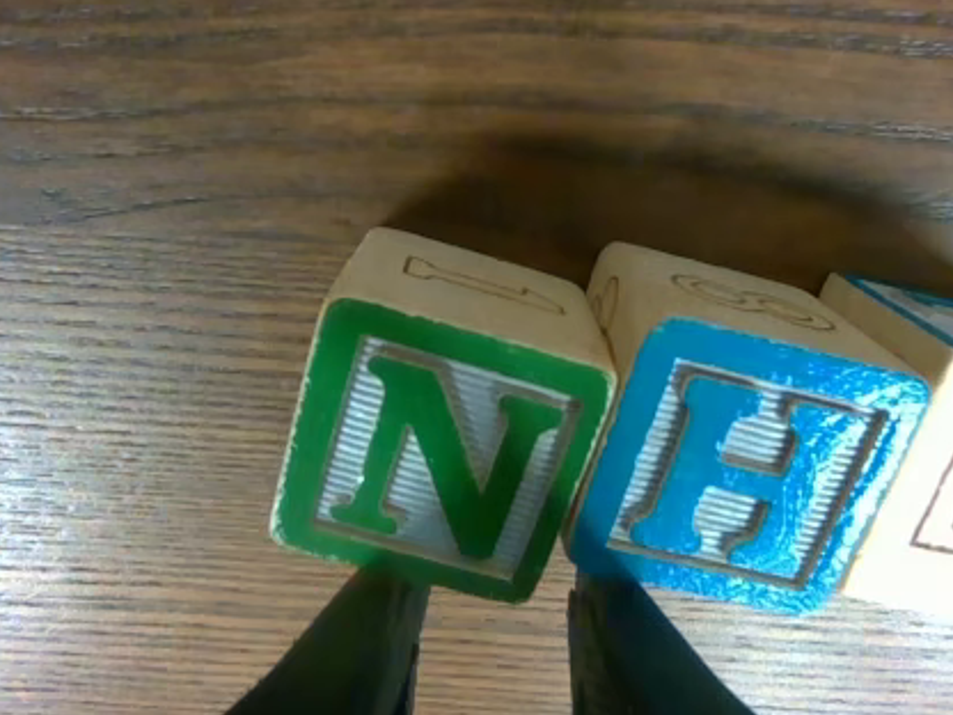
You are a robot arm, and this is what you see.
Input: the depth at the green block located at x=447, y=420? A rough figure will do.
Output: 7 cm
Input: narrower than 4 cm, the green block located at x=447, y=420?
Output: yes
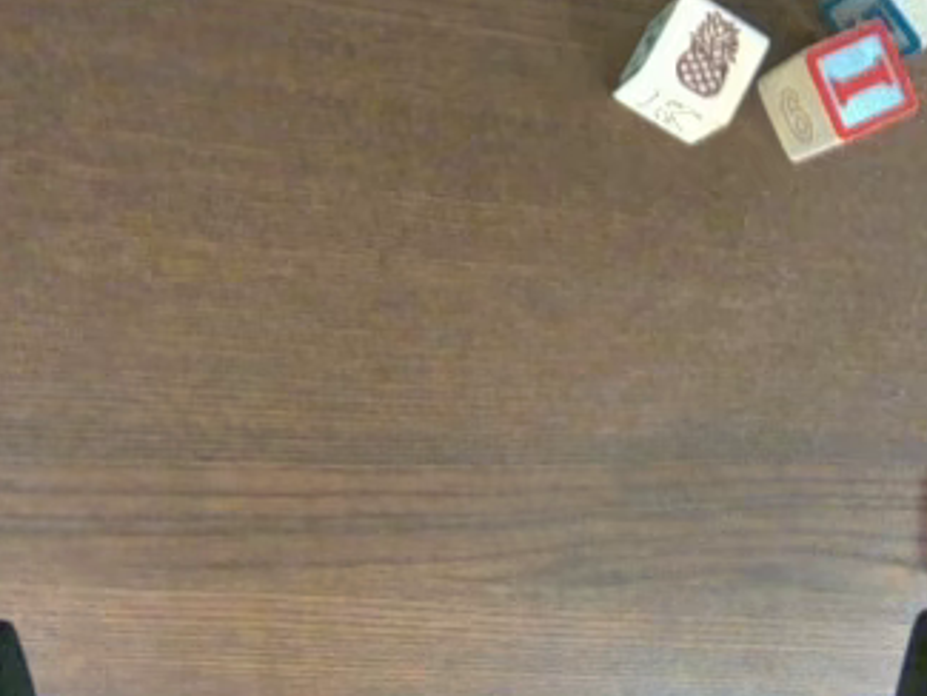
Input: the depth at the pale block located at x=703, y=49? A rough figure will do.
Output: 27 cm
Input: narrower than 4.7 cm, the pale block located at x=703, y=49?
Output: yes
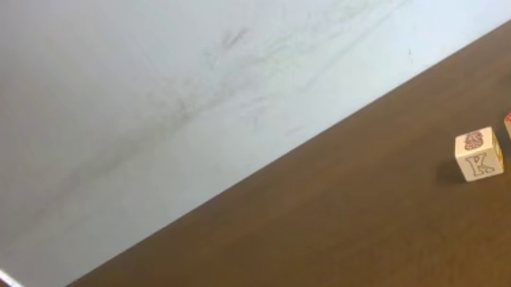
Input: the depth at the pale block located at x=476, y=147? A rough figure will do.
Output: 36 cm
